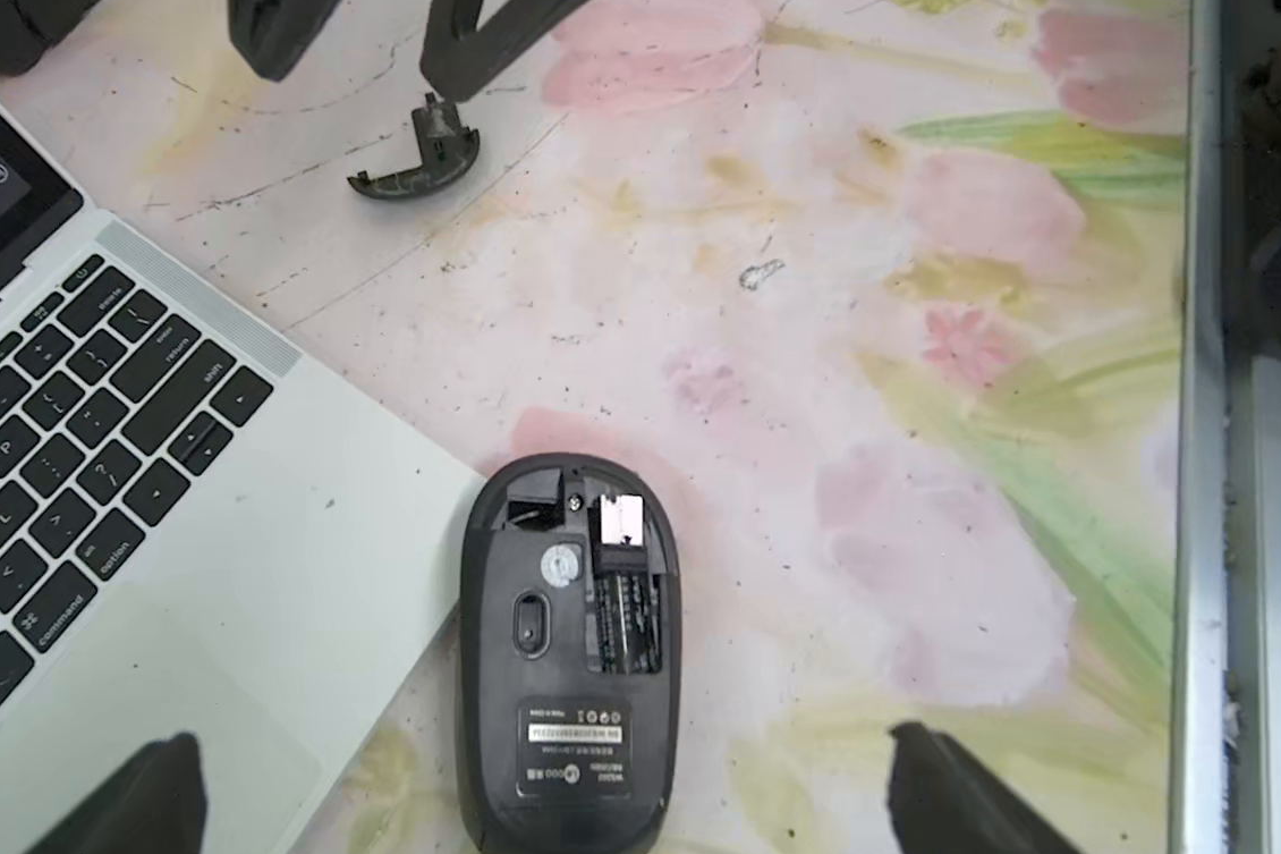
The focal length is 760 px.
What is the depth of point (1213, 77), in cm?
29.7
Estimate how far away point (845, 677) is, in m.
0.212
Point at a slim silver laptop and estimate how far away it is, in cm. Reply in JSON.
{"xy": [227, 534], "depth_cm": 23.6}
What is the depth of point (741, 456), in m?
0.244
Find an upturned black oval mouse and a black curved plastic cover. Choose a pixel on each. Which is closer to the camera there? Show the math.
Upturned black oval mouse: pixel (569, 678), depth ≈ 19.0 cm
Black curved plastic cover: pixel (422, 159), depth ≈ 31.4 cm
Compare the depths: 19.0 < 31.4
Closer to the camera: upturned black oval mouse
